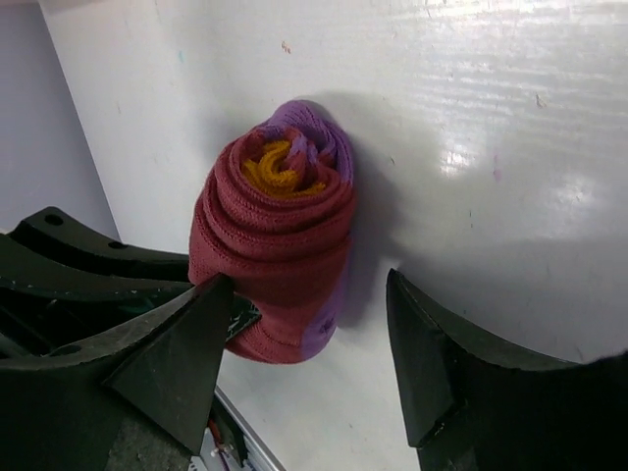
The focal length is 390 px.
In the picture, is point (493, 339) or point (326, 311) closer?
point (493, 339)

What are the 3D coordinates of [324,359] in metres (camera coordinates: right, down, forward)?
(0.001, 0.070, 0.215)

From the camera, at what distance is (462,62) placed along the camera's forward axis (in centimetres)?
9.7

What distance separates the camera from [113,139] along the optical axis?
42.0 centimetres

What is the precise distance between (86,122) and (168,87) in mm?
330

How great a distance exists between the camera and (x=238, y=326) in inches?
6.38

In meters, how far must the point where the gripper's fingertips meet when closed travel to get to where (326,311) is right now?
0.02

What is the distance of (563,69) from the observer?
0.08 m

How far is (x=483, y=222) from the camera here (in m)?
0.11

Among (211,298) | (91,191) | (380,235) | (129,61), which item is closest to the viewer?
(211,298)

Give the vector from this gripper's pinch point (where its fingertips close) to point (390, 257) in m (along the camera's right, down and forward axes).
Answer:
(0.031, -0.009, -0.005)

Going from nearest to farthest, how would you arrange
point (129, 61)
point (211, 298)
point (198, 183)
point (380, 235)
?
point (211, 298) → point (380, 235) → point (198, 183) → point (129, 61)

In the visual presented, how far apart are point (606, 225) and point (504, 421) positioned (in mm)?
56

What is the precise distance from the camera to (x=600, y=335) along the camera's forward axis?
95 millimetres

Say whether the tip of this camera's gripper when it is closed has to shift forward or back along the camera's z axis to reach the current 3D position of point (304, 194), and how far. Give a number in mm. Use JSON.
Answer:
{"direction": "back", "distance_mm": 18}

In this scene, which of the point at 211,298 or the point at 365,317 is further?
the point at 365,317

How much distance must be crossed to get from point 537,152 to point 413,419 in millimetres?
74

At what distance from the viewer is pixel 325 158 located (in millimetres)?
137

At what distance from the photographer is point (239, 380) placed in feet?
1.19

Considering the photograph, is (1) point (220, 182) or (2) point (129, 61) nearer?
(1) point (220, 182)

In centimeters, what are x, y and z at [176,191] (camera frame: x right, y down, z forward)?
(-11.8, -3.4, 31.2)

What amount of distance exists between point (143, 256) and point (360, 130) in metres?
0.12

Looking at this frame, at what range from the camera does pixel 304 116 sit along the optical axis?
5.65 inches

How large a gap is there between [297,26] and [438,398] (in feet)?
0.42

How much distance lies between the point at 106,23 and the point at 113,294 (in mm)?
248

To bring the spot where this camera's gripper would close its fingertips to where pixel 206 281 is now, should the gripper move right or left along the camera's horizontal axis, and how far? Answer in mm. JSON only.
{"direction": "left", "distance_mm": 34}

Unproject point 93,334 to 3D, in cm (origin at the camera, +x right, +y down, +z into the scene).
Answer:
(-10.5, 4.6, 17.5)
